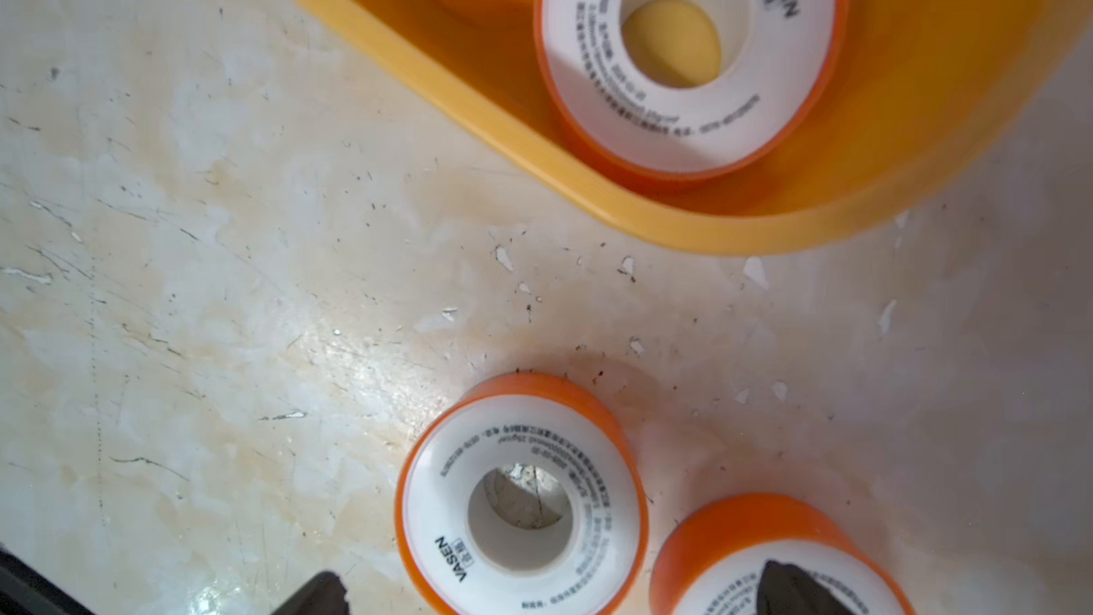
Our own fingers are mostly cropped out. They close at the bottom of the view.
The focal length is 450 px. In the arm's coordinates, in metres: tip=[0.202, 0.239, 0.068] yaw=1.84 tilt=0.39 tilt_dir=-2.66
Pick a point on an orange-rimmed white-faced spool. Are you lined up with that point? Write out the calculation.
Orange-rimmed white-faced spool: pixel (519, 587)
Going straight down, the gripper lands at: (571, 518)
Offset right in the picture ≈ -0.015 m
Offset up in the picture ≈ -0.021 m
Picture right, in the arm's axes = (cos(yaw), sin(yaw)) = (cos(1.84), sin(1.84)) = (-0.266, 0.964)
Picture up, in the arm's axes = (-sin(yaw), cos(yaw)) = (-0.964, -0.266)
Move = offset right × picture right + offset up × picture up = -0.015 × (-0.266, 0.964) + (-0.021) × (-0.964, -0.266) = (0.024, -0.009) m
Target = tip + move = (0.202, 0.239) + (0.024, -0.009) = (0.226, 0.230) m
Distance to move = √(0.024² + (-0.009)²) = 0.026 m
Lined up (within 0.02 m)? 0.026 ≥ 0.02, so no
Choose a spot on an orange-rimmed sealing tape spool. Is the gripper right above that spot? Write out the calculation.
Orange-rimmed sealing tape spool: pixel (662, 136)
Going straight down, the gripper lands at: (571, 518)
Offset right in the picture ≈ 0.022 m
Offset up in the picture ≈ 0.096 m
Picture right, in the arm's axes = (cos(yaw), sin(yaw)) = (cos(1.84), sin(1.84)) = (-0.266, 0.964)
Picture up, in the arm's axes = (-sin(yaw), cos(yaw)) = (-0.964, -0.266)
Move = offset right × picture right + offset up × picture up = 0.022 × (-0.266, 0.964) + 0.096 × (-0.964, -0.266) = (-0.098, -0.004) m
Target = tip + move = (0.202, 0.239) + (-0.098, -0.004) = (0.104, 0.235) m
Distance to move = √((-0.098)² + (-0.004)²) = 0.098 m
Lined up (within 0.02 m)? 0.098 ≥ 0.02, so no
